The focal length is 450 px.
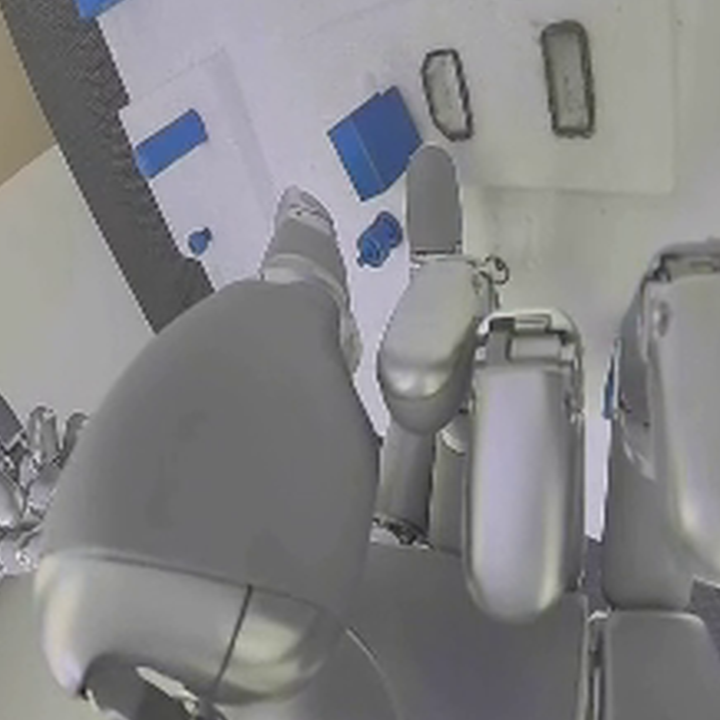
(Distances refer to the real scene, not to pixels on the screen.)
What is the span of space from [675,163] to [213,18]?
18.5 centimetres

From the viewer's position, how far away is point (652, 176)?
9.4 centimetres

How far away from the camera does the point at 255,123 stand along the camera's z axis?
0.192m

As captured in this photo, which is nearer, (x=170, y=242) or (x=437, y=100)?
(x=437, y=100)

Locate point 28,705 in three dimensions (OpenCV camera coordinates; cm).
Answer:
(-79.8, 71.1, 81.9)

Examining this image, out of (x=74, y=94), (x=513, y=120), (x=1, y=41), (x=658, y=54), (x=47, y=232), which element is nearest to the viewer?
(x=658, y=54)

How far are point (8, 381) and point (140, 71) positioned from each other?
1330 mm

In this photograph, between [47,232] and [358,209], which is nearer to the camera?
[358,209]

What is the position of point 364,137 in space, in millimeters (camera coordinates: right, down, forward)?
(1, -49, 118)

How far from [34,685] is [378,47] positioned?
52.14 inches

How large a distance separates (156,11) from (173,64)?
2.5 cm

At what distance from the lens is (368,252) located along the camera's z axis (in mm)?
174

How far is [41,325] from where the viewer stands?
3.924 ft

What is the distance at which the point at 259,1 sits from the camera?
0.482 ft

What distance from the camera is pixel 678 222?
0.101 meters

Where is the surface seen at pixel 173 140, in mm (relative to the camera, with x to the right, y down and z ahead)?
(-89, -82, 191)

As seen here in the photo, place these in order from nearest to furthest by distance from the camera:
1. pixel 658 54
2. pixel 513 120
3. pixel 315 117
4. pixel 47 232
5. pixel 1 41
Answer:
pixel 658 54
pixel 513 120
pixel 315 117
pixel 1 41
pixel 47 232

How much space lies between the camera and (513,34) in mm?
96

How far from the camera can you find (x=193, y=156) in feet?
0.744

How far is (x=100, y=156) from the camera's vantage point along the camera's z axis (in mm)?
373

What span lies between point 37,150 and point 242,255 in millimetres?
1331

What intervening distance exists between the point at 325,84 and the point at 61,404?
1.516m

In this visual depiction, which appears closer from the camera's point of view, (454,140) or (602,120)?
(602,120)
